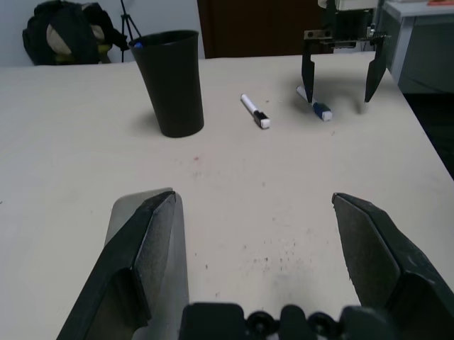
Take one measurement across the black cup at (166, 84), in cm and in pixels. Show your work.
True size: about 13.0 cm
Opposite edges: (163, 32), (169, 136)
Size in pixels = sqrt((169 - 163)^2 + (136 - 32)^2) = 104 px
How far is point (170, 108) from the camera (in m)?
0.332
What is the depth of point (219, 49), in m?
2.069
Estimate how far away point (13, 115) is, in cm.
49.8
